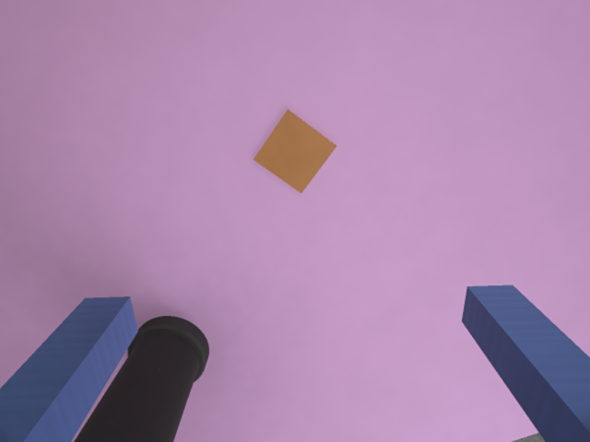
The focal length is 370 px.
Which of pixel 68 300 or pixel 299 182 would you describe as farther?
pixel 68 300

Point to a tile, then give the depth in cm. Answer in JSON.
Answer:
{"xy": [294, 151], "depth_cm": 36.2}

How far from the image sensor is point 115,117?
355 mm

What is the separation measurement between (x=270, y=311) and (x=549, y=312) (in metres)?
0.320

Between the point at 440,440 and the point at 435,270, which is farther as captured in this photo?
the point at 440,440

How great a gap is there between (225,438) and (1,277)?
1.094ft

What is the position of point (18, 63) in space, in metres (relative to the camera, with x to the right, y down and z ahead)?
(-0.254, -0.145, 0.340)

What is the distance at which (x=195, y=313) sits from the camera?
16.73 inches

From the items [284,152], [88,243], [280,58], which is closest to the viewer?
[280,58]

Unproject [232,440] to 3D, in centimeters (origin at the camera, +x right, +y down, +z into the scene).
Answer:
(-8.2, 29.0, 48.8)

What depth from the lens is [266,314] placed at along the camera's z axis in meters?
0.425

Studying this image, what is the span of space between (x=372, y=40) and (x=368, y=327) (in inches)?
11.93

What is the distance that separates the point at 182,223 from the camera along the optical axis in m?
0.389

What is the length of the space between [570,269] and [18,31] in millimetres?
598

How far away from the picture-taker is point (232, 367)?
44.9cm

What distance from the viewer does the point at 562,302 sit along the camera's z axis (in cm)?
41.9

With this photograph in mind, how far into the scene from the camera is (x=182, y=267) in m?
0.406

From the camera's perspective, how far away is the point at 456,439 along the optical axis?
0.486m
